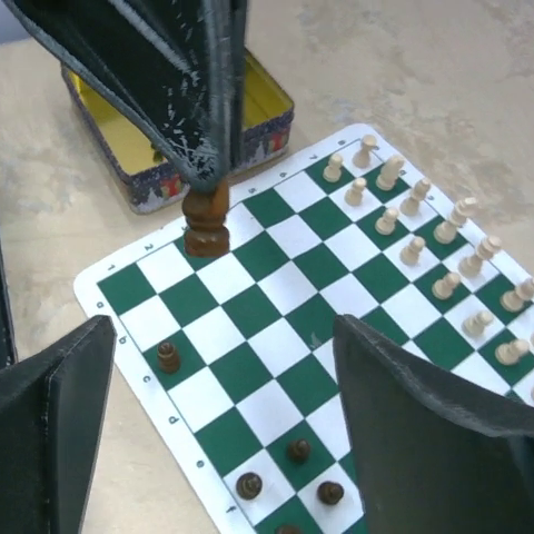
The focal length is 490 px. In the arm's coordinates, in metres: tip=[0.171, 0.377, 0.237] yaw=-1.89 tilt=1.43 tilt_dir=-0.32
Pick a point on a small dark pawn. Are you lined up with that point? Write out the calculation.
Small dark pawn: pixel (328, 490)
Spot straight below the gripper: (222, 456)
Gap right in the image ≈ 0.072 m
Gap up in the image ≈ -0.025 m
Image right, in the arm's axes = (cos(yaw), sin(yaw)) = (cos(-1.89), sin(-1.89)) = (-0.314, -0.949)
Image up, in the arm's axes = (-sin(yaw), cos(yaw)) = (0.949, -0.314)
Move = gap right · image right + gap up · image up = 0.072 · (-0.314, -0.949) + (-0.025) · (0.949, -0.314) = (-0.046, -0.060) m
Goal = tip + move = (0.171, 0.377) + (-0.046, -0.060) = (0.125, 0.317) m
Distance to move = √((-0.046)² + (-0.060)²) = 0.076 m
Lined up (within 0.02 m)? 0.076 ≥ 0.02, so no
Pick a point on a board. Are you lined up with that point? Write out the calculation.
Board: pixel (244, 308)
Spot straight below the gripper: (222, 456)
Gap right in the image ≈ 0.018 m
Gap up in the image ≈ 0.114 m
Image right, in the arm's axes = (cos(yaw), sin(yaw)) = (cos(-1.89), sin(-1.89)) = (-0.314, -0.949)
Image up, in the arm's axes = (-sin(yaw), cos(yaw)) = (0.949, -0.314)
Move = gap right · image right + gap up · image up = 0.018 · (-0.314, -0.949) + 0.114 · (0.949, -0.314) = (0.103, -0.053) m
Goal = tip + move = (0.171, 0.377) + (0.103, -0.053) = (0.274, 0.324) m
Distance to move = √(0.103² + (-0.053)²) = 0.116 m
Lined up (within 0.02 m)? 0.116 ≥ 0.02, so no
